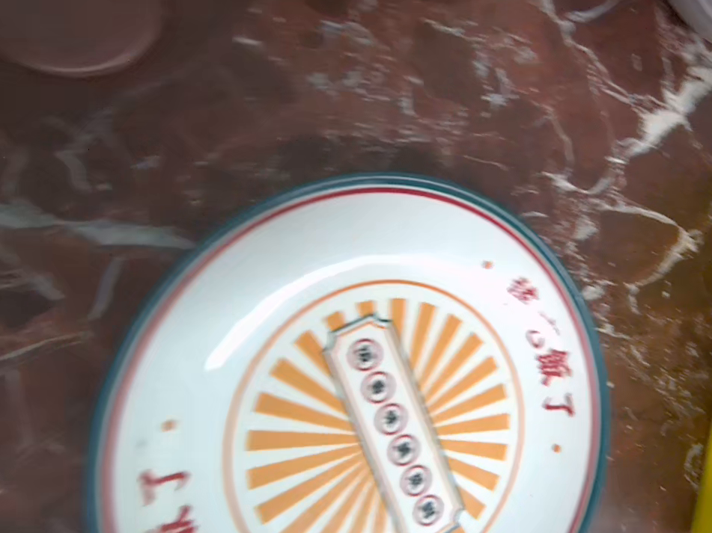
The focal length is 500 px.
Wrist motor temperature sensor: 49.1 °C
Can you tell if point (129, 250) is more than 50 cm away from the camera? No.
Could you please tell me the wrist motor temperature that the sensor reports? The wrist motor temperature sensor reports 49.1 °C.
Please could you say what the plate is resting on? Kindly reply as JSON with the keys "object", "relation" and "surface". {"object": "plate", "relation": "on", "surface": "reddish-brown marbled surface"}
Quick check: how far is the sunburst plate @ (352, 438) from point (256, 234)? Approx. 8.5 cm.
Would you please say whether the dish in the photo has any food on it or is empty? The dish is empty, with no food on it.
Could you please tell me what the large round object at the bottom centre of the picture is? It is a white plate with a dark green rim and an orange sunburst pattern.
